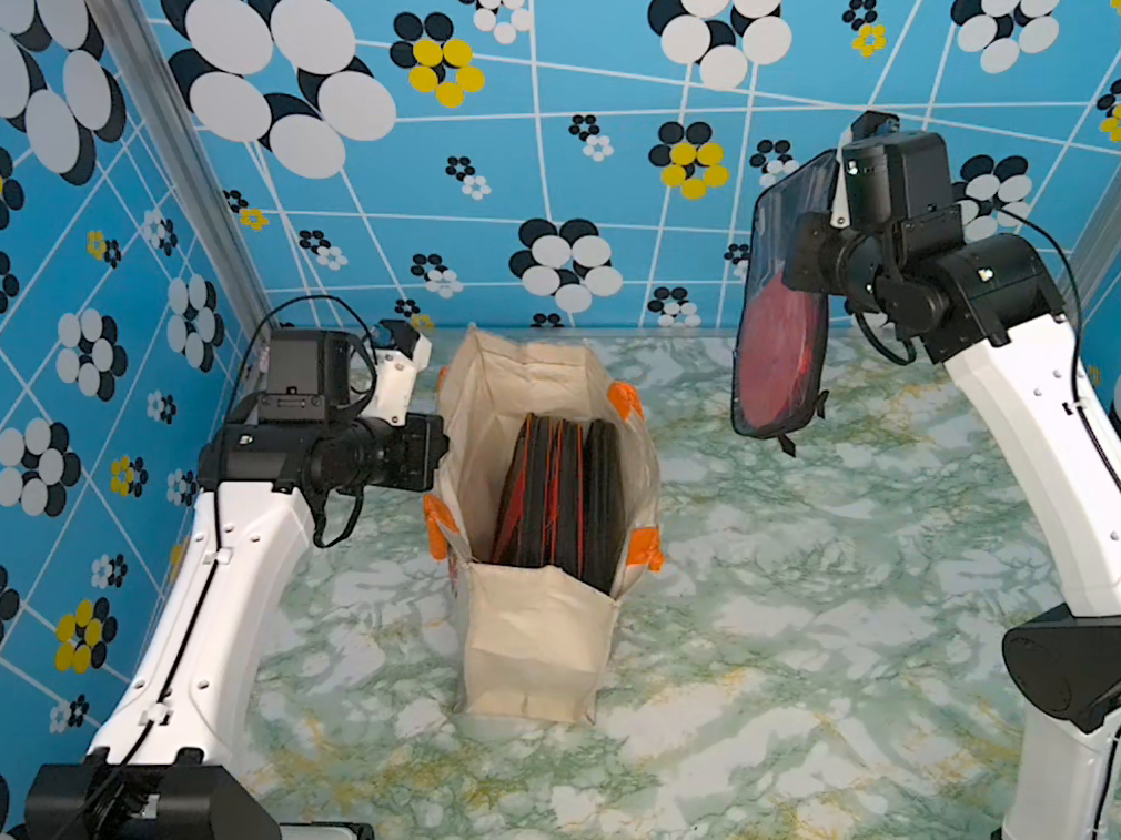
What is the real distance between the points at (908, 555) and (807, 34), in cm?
62.1
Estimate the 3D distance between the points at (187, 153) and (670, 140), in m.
0.60
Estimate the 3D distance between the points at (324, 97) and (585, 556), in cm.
64.0
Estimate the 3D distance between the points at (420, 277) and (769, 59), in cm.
56.6
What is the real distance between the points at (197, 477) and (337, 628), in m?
0.46
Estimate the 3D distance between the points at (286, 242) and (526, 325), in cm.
36.1
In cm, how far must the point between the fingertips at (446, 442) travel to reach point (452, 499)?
5.8
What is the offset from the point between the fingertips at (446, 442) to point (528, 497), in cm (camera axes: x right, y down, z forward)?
7.8, 5.9, 3.8
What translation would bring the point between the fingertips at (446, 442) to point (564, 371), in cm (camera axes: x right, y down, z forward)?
11.2, -7.4, 8.1
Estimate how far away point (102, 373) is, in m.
0.89
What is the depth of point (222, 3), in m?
0.89
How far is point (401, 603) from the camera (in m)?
0.96
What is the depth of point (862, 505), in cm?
104.4
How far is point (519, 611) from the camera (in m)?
0.74
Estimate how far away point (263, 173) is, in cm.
106.0
